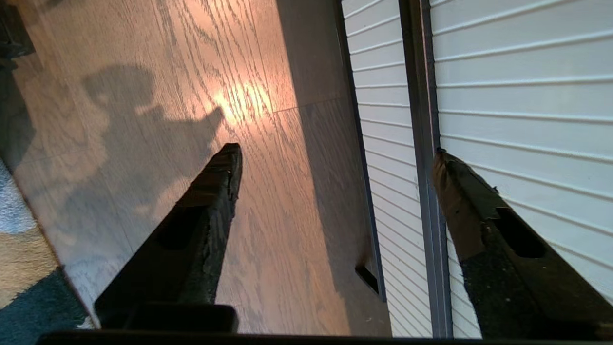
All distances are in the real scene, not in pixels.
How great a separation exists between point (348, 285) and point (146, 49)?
531 mm

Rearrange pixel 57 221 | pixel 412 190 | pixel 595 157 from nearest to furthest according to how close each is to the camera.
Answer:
pixel 595 157 < pixel 412 190 < pixel 57 221

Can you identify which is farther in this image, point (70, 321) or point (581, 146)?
point (70, 321)

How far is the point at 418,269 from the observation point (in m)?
0.385

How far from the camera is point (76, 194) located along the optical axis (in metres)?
0.434

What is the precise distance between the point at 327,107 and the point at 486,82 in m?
0.324

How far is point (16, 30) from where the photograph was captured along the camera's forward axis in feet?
1.233

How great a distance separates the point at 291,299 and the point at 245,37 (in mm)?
457

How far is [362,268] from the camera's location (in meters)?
0.619

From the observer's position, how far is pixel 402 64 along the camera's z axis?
0.301 metres

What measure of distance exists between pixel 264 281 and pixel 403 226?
0.948ft

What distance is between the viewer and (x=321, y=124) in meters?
0.529

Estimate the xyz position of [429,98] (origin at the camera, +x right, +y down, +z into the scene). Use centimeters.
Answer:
(10.3, -6.3, 26.2)

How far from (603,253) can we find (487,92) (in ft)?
0.395

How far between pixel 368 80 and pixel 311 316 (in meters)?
0.460

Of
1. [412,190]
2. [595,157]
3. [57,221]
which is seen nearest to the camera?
[595,157]

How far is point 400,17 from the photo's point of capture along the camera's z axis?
0.862 feet

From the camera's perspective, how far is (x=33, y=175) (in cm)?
41.2

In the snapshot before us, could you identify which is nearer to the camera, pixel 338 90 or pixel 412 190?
pixel 412 190

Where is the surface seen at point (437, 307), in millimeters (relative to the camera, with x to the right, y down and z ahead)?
(142, 145, 336)

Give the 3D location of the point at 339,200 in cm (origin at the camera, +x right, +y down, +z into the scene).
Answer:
(6.1, 5.1, 57.4)

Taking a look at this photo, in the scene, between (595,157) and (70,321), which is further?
(70,321)

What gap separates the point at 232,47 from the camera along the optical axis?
45.7cm
